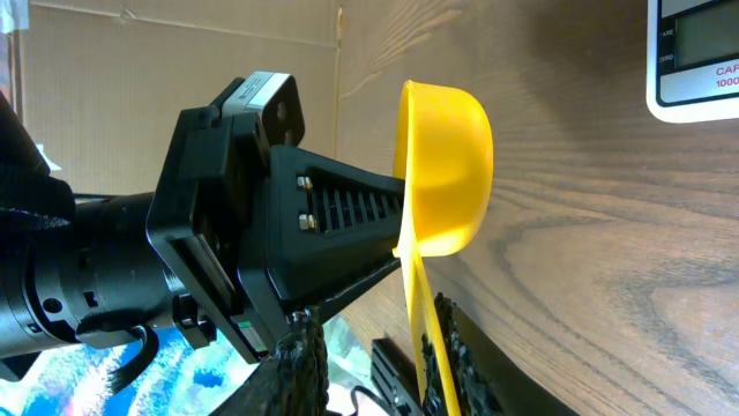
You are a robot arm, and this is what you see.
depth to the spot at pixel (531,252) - 26.3 cm
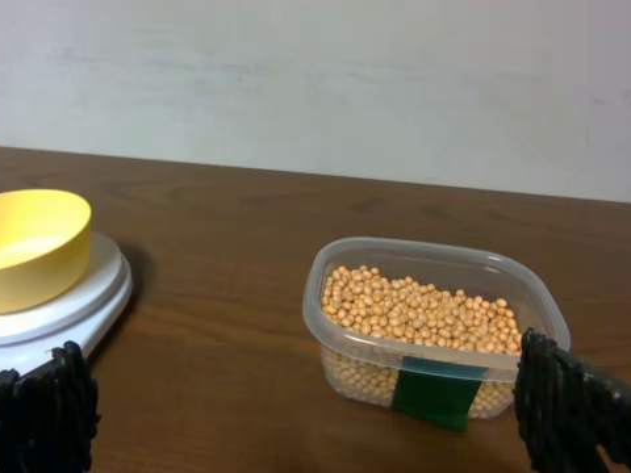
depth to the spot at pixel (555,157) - 57.5 cm
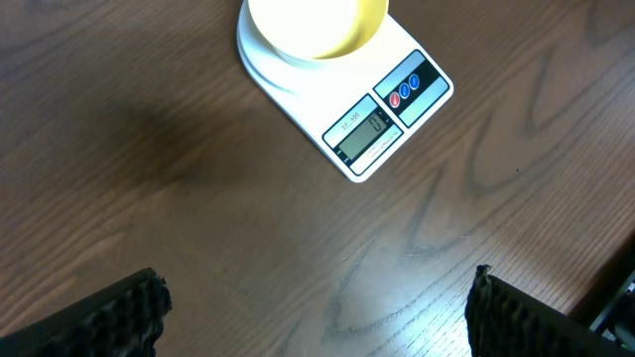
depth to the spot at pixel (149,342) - 9.2 cm
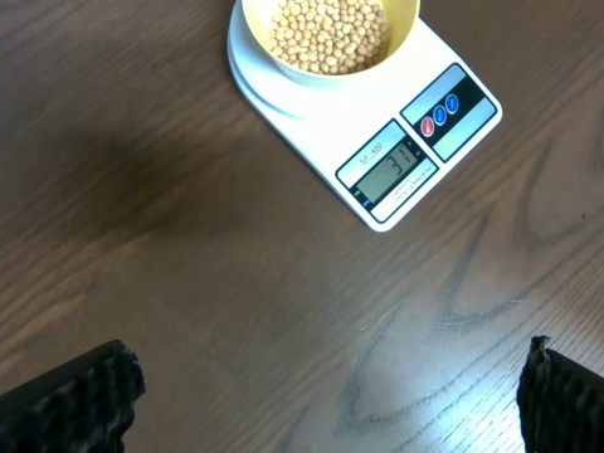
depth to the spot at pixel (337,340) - 32.3 cm
